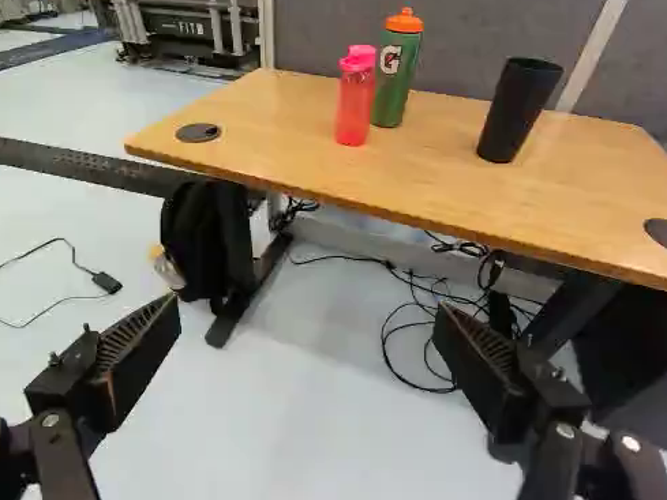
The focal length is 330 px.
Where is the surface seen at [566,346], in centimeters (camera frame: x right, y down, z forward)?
(77.7, 32.2, 117.4)

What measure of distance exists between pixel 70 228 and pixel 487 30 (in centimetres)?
175.6

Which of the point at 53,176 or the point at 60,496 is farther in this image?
the point at 53,176

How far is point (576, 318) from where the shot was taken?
799 mm

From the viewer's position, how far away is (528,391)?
0.409 feet

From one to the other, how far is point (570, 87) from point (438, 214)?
2.212ft

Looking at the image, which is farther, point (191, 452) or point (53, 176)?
point (53, 176)

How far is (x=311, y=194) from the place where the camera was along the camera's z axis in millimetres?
539

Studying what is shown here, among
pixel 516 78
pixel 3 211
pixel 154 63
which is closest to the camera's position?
pixel 516 78

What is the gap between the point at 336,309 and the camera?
3.981 feet

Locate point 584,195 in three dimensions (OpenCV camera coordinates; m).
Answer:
(0.423, -0.094, 0.582)

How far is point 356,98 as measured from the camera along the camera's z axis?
23.12 inches

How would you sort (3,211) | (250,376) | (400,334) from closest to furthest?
(250,376)
(400,334)
(3,211)

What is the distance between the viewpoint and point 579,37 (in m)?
0.791

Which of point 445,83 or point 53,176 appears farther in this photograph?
point 53,176

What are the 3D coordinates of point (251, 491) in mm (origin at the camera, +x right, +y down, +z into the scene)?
(-203, 588, 806)

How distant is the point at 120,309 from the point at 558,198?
4.265ft

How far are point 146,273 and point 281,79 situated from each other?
903 millimetres

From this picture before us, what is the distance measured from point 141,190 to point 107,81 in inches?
79.80

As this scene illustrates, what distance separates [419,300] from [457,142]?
0.714 m

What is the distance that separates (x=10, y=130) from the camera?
1.984 meters

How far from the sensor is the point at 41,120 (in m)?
2.120

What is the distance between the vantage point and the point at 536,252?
18.93 inches
